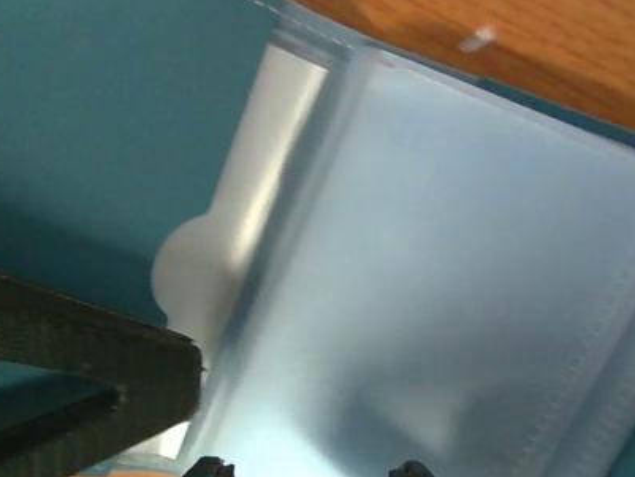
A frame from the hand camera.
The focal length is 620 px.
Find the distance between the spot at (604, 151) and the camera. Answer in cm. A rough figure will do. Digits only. 10
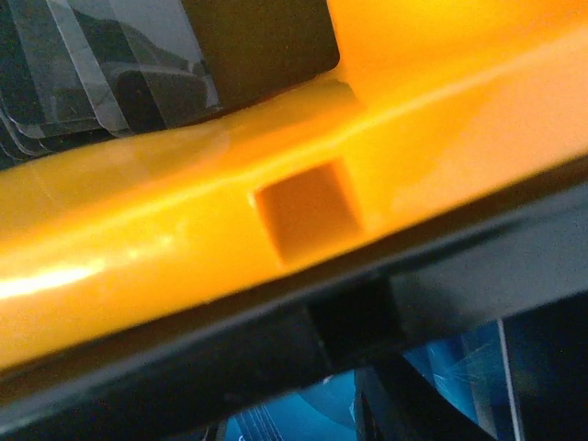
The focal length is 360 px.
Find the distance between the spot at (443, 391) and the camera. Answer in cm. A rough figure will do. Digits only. 13
